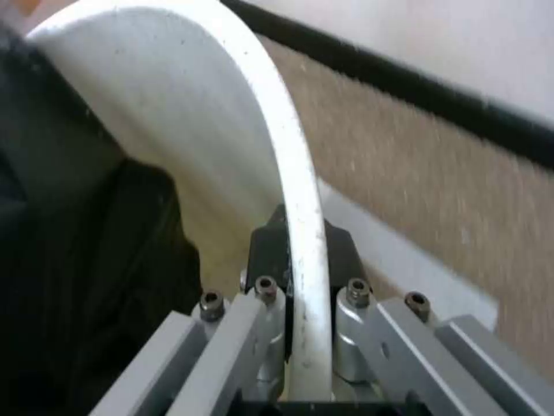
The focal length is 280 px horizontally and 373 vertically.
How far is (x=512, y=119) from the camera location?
0.377m

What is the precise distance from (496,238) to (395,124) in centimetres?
19.1

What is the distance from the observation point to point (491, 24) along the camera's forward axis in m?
0.320

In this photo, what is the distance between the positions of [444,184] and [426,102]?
0.349 feet

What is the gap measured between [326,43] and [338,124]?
0.124 meters

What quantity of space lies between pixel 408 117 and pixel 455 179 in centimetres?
10.5

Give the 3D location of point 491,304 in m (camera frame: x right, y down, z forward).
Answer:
(0.275, 0.092, 0.355)

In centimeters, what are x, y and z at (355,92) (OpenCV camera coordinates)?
(14.0, -15.8, 50.4)

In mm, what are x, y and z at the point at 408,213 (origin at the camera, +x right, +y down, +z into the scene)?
(198, 6, 420)

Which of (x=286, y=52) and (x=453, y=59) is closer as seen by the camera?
(x=453, y=59)

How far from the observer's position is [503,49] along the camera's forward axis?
33.0 centimetres

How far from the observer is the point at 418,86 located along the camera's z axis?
0.447 meters

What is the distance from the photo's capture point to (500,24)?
12.34 inches

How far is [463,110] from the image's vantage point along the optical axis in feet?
1.364

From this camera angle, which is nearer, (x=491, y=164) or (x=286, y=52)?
(x=491, y=164)

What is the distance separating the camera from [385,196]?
1.439 ft

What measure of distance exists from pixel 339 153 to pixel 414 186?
0.413 feet

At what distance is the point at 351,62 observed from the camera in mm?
508

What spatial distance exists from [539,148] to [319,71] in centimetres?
34.7

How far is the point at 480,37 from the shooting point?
1.112 feet
